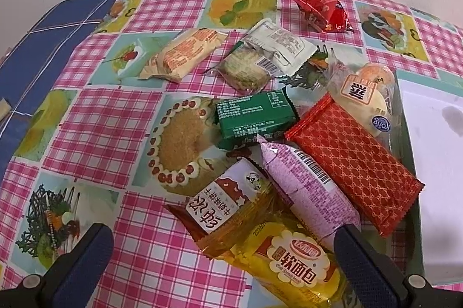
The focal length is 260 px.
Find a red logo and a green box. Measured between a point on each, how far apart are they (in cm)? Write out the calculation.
Red logo: at (302, 247), depth ≈ 14.9 cm
Green box: at (266, 113), depth ≈ 23.2 cm
Difference in the image plane ≈ 9.4 cm
Depth difference = 23.2 - 14.9 = 8.3 cm
Straight-line distance = sqrt(difference in the image plane^2 + depth difference^2) = sqrt(9.4^2 + 8.3^2) = 12.5 cm
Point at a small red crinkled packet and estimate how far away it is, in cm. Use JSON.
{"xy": [377, 184], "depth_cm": 17.7}
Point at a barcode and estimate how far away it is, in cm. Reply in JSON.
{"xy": [302, 155], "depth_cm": 17.3}
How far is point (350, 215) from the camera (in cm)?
15.2
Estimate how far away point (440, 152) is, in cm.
21.5
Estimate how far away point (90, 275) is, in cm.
7.8
